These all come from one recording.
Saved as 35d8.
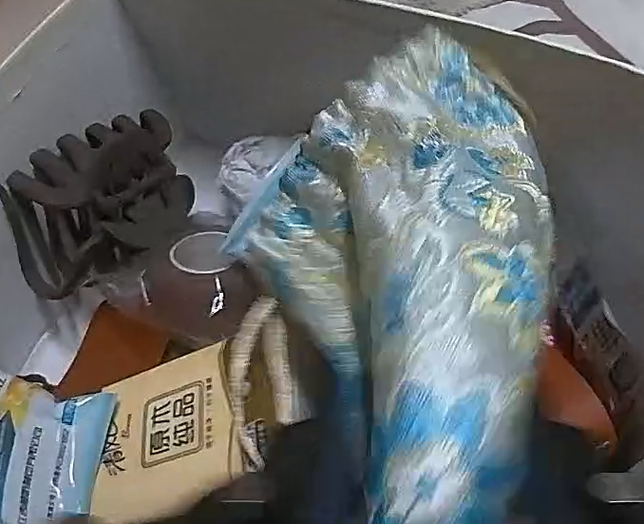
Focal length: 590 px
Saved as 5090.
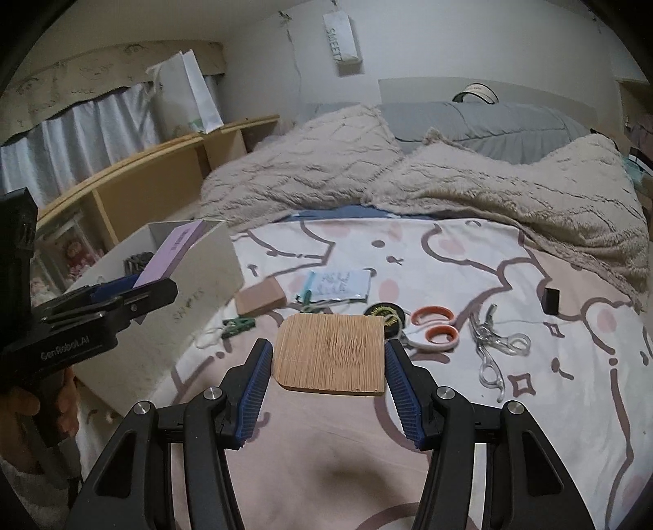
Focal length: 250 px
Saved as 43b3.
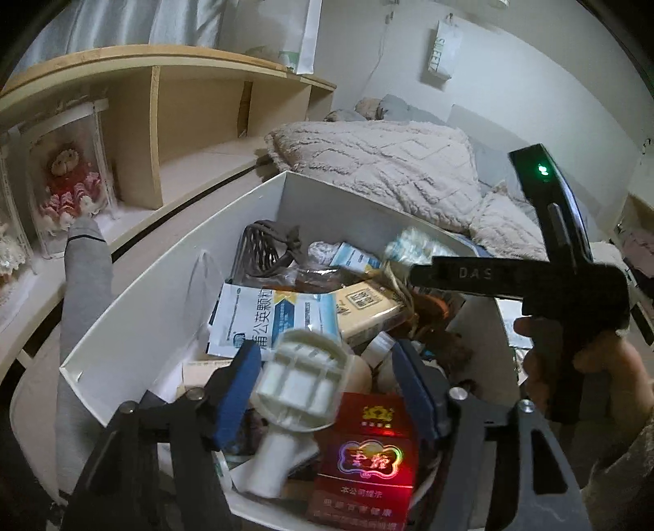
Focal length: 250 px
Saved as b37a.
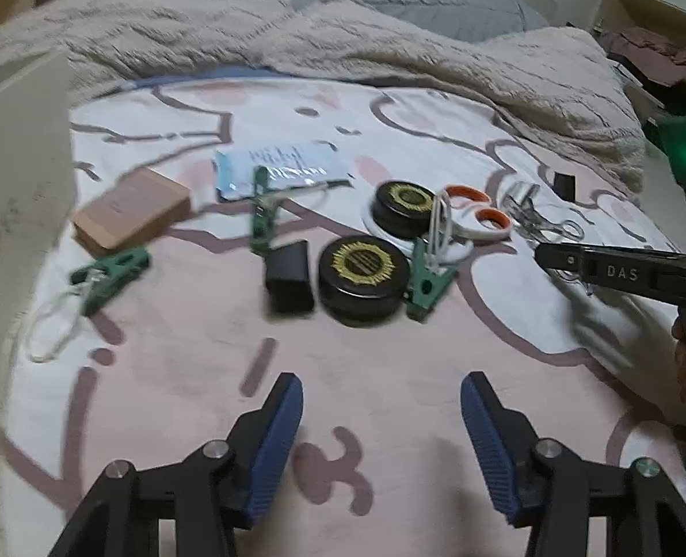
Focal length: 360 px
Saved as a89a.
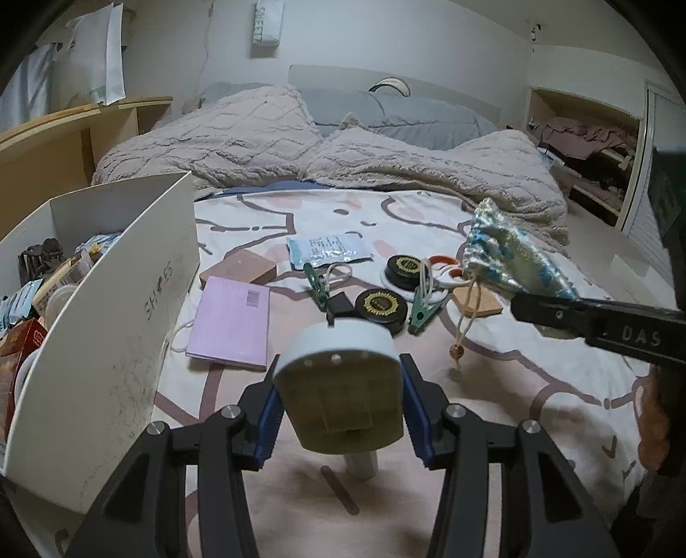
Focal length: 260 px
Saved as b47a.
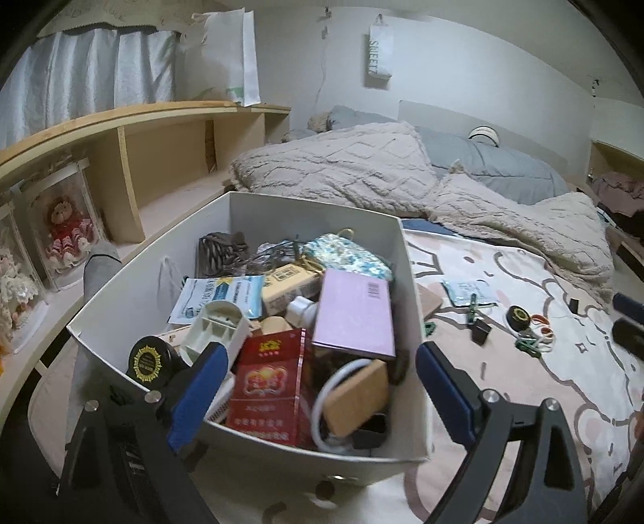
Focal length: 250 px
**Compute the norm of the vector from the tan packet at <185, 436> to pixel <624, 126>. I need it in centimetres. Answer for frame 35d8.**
14

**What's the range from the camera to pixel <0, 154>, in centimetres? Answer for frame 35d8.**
21

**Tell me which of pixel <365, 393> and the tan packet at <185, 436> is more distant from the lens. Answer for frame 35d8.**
tan packet at <185, 436>

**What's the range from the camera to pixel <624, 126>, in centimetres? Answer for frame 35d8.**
14

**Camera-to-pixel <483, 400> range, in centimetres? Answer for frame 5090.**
17

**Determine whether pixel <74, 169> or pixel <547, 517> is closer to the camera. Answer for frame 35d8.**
pixel <547, 517>

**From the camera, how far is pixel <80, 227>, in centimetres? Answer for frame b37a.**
18

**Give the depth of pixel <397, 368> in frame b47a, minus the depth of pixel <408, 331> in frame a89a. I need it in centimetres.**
-6

